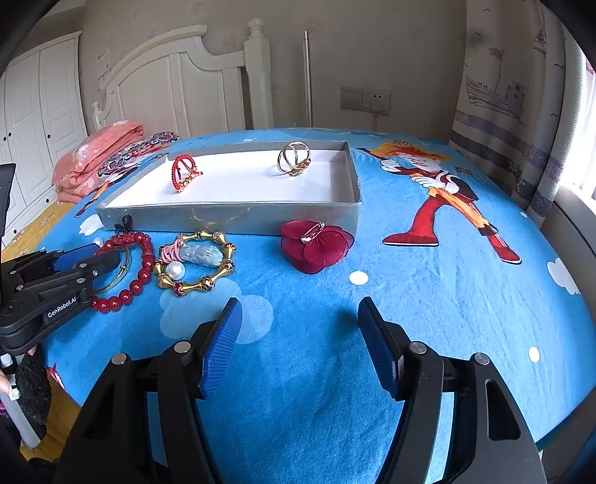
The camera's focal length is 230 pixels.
> If you measured from the camera, would the red flower brooch located at (317, 244) or point (245, 152) be closer?
The red flower brooch located at (317, 244)
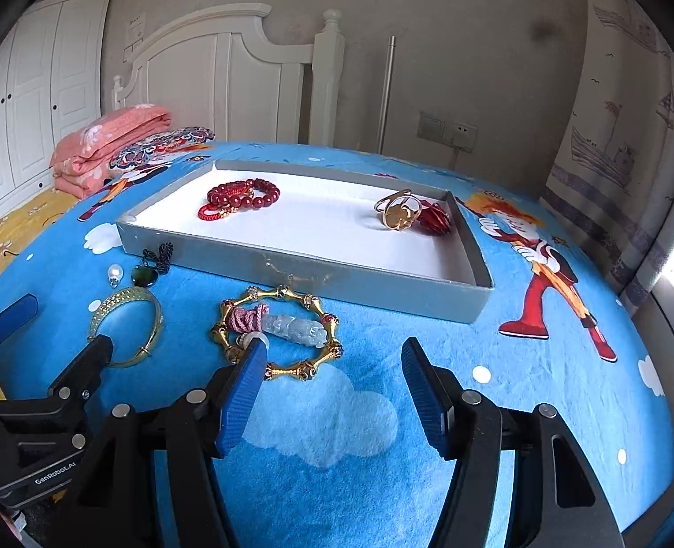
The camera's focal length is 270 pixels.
> If you measured from the camera, would the pale jade charm located at (296, 330) or point (353, 306) be closer?
The pale jade charm located at (296, 330)
